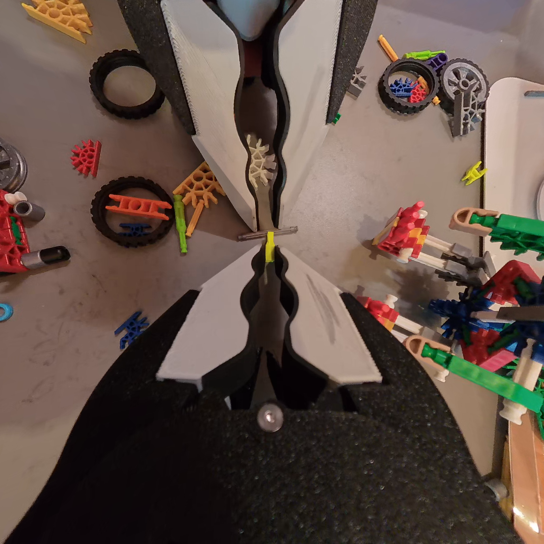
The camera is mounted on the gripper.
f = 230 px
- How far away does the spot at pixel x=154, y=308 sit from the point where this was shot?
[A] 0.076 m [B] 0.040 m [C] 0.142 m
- C
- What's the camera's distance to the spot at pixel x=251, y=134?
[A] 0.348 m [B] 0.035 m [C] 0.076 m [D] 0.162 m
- D
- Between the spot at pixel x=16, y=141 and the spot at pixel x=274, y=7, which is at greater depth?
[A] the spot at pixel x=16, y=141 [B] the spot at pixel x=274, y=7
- A
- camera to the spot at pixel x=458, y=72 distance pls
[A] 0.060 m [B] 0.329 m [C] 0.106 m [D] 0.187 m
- D
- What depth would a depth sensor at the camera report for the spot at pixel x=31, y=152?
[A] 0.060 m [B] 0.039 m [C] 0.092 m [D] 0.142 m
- D
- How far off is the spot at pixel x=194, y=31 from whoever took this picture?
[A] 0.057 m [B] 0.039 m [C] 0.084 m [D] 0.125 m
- C
